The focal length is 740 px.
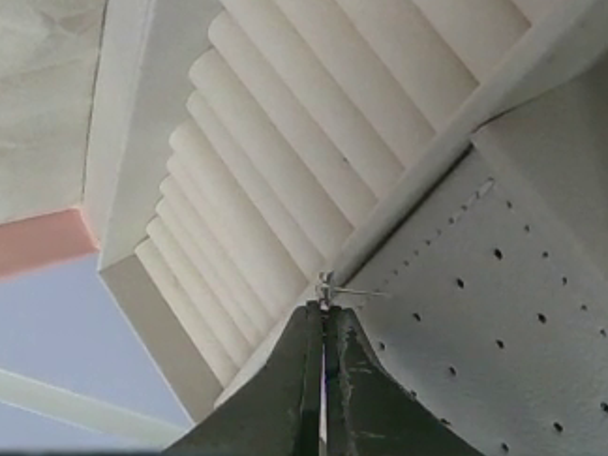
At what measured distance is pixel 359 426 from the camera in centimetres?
8.6

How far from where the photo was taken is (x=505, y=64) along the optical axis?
0.308ft

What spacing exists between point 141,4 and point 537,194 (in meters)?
0.095

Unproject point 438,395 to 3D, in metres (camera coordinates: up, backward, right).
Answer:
(-0.032, -0.142, 0.026)

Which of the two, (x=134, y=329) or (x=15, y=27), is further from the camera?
(x=134, y=329)

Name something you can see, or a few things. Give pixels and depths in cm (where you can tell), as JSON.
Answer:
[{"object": "tiny silvery earring", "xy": [327, 284], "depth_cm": 15.6}, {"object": "cream ring rolls", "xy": [344, 55]}]

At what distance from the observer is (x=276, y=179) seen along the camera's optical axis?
0.167 meters

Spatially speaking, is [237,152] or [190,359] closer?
[237,152]

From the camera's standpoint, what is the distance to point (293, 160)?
0.527 ft

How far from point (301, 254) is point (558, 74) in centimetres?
8.6

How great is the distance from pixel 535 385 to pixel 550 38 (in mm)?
59

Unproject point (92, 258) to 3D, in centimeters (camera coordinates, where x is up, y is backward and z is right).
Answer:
(-1.0, -25.7, -7.3)

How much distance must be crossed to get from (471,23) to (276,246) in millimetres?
89

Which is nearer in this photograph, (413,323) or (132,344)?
(413,323)

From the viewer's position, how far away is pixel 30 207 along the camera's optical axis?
9.55 inches

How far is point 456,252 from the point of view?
4.79 inches

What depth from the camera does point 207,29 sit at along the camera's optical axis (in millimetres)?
162

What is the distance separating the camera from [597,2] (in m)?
0.083
